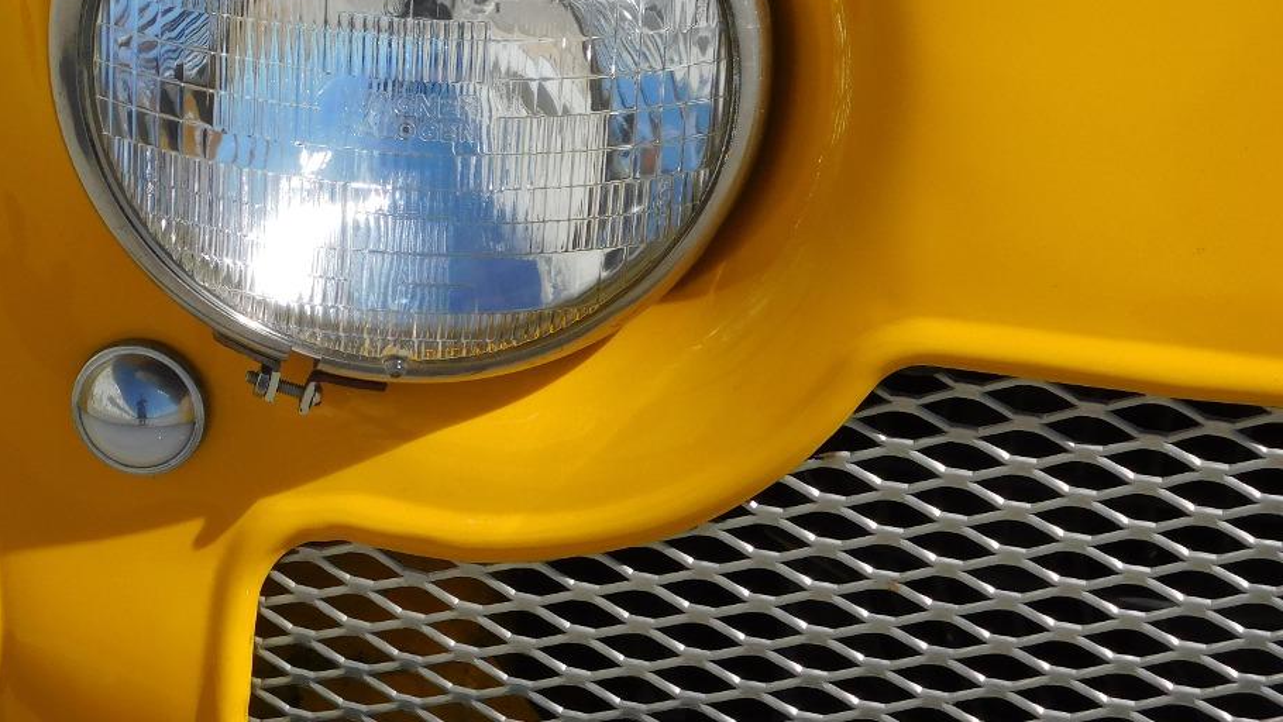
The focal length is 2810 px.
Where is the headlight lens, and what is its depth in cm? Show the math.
Location: (410, 44)
Edge pixels: (52, 27), (762, 59)
Size in pixels = √((762 - 52)² + (59 - 27)²) = 711 px
Real size ≈ 19.3 cm
Depth = focal length · real size / size in pixels = 2810 · 19.3 / 711 = 76.3 cm
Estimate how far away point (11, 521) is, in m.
0.828
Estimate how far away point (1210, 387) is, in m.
0.776
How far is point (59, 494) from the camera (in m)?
0.826
